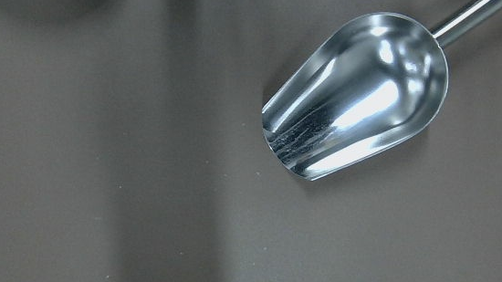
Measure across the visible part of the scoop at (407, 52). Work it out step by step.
Physical size ≈ 8.1 cm
Edges: (368, 14), (447, 92)
Apparent size = √((447 - 368)² + (92 - 14)²) = 111 px
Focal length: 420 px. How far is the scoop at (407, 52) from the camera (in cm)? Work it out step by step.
Depth = focal length · physical size / apparent size = 420 · 8.1 / 111 = 30.6 cm
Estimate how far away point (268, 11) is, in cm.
34.6
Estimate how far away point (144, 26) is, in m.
0.345
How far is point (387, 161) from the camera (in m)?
0.350
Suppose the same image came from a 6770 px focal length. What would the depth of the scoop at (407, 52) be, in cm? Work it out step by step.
Depth = focal length · physical size / apparent size = 6770 · 8.1 / 111 = 494.0 cm
